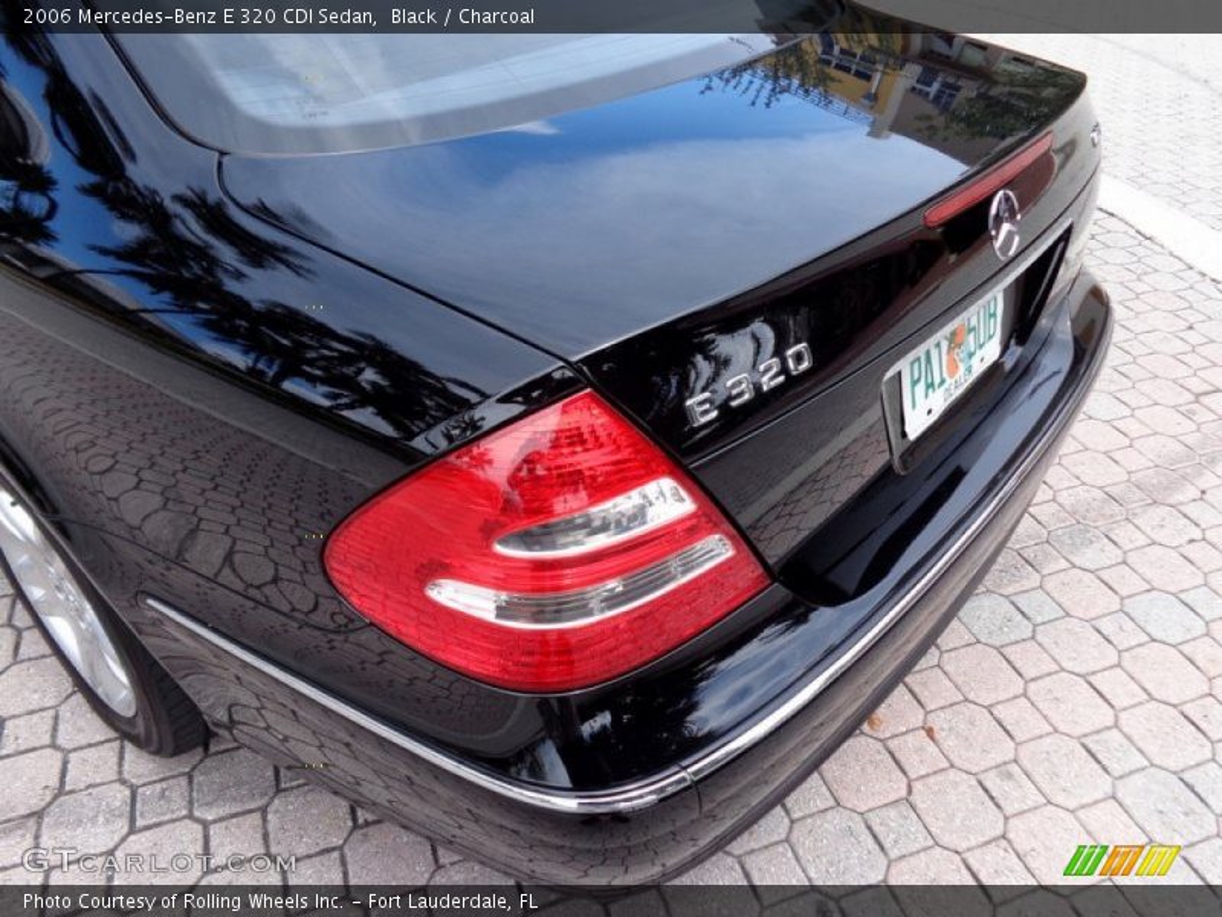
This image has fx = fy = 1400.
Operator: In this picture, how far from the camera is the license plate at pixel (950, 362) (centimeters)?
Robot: approximately 185.3 cm
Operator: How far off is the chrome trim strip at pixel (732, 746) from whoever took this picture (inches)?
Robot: approximately 62.6 in
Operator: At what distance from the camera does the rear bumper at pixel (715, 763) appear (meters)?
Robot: approximately 1.585 m
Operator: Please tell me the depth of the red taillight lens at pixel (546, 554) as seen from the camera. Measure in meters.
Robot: approximately 1.476 m
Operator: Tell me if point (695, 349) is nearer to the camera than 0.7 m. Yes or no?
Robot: no
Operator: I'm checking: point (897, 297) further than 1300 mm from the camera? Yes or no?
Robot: yes
